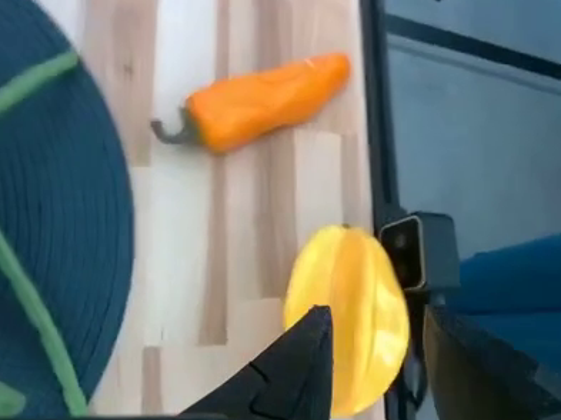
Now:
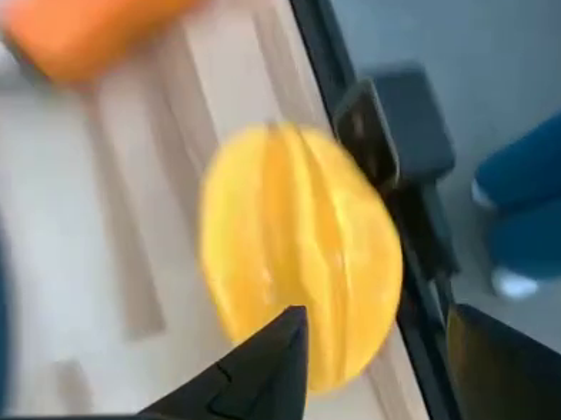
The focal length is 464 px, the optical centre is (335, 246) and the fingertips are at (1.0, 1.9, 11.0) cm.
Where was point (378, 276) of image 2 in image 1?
[393, 350]
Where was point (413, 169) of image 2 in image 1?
[432, 284]
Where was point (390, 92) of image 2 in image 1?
[430, 227]
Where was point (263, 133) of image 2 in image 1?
[340, 226]
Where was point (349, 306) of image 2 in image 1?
[372, 365]
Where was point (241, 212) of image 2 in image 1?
[321, 279]
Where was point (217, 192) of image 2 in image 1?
[305, 262]
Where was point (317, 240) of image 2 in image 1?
[369, 315]
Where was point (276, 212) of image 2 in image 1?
[343, 286]
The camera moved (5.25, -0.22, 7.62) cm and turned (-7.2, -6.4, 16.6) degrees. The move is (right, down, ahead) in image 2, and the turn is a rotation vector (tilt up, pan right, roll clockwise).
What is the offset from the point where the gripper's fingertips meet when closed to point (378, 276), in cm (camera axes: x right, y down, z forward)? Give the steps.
In image 1: (393, 350)
Lens distortion: small
With the camera's turn undone = (393, 350) rotated by (7.2, 6.4, -16.6) degrees = (464, 264)
Shift in x = 464 - 378 = 86 px
Pixels from centre = 464 - 335 = 129 px
Depth = (focal length · move right - pixels from centre · move ahead) / shift = (464 · 5.25 - 129 · 7.62) / 86 = (2436 - 982.98) / 86 = 1453.02 / 86 = 16.9 cm
Right of the camera = (x - centre x) · depth / focal length = (378 - 335) · 16.9 / 464 = 1.6 cm
Down from the camera = (y - centre y) · depth / focal length = (276 - 246) · 16.9 / 464 = 1.1 cm
From the fingertips = (right, down, depth) - fingertips = (1.6, 1.1, 16.9) - (1.0, 1.9, 11.0) = (0.6, -0.8, 5.9) cm
Would closing now pinch that exact spot? no
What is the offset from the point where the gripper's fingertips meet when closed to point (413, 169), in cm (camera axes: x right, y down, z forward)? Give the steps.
In image 1: (432, 284)
Lens distortion: small
With the camera's turn undone = (432, 284) rotated by (7.2, 6.4, -16.6) degrees = (486, 189)
Shift in x = 486 - 413 = 73 px
Pixels from centre = 486 - 335 = 151 px
Depth = (focal length · move right - pixels from centre · move ahead) / shift = (464 · 5.25 - 151 · 7.62) / 73 = (2436 - 1150.62) / 73 = 1285.38 / 73 = 17.6 cm
Right of the camera = (x - centre x) · depth / focal length = (413 - 335) · 17.6 / 464 = 3.0 cm
Down from the camera = (y - centre y) · depth / focal length = (169 - 246) · 17.6 / 464 = -2.9 cm
From the fingertips = (right, down, depth) - fingertips = (3.0, -2.9, 17.6) - (1.0, 1.9, 11.0) = (2.0, -4.8, 6.6) cm
Would closing now pinch that exact spot? no
